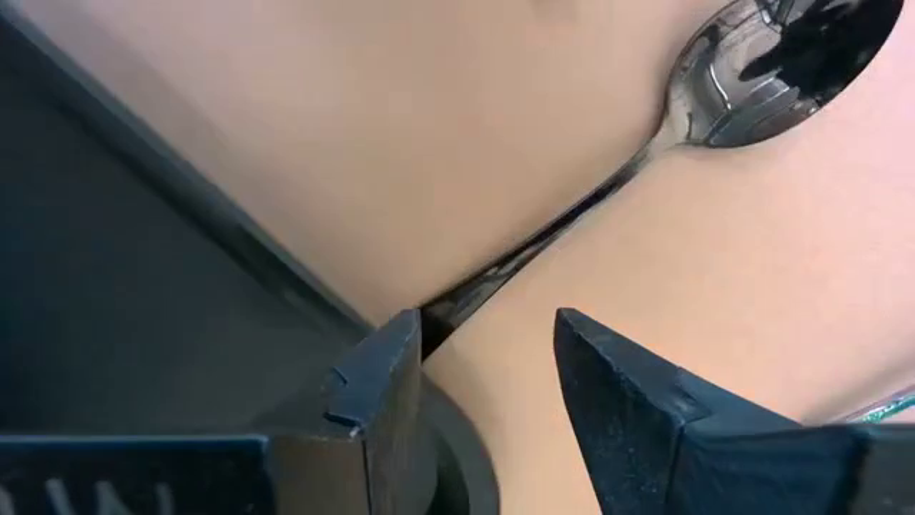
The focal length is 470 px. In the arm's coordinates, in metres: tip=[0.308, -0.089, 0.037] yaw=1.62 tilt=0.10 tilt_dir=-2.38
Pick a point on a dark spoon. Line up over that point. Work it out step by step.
Dark spoon: pixel (744, 72)
Spot straight below the gripper: (497, 270)
Offset right in the picture ≈ 0.070 m
Offset up in the picture ≈ 0.063 m
Picture right, in the arm's axes = (cos(yaw), sin(yaw)) = (cos(1.62), sin(1.62)) = (-0.049, 0.999)
Picture up, in the arm's axes = (-sin(yaw), cos(yaw)) = (-0.999, -0.049)
Move = offset right × picture right + offset up × picture up = 0.070 × (-0.049, 0.999) + 0.063 × (-0.999, -0.049) = (-0.066, 0.067) m
Goal = tip + move = (0.308, -0.089) + (-0.066, 0.067) = (0.242, -0.022) m
Distance to move = √((-0.066)² + 0.067²) = 0.094 m
Lined up already (within 0.02 m)? 0.094 ≥ 0.02, so no
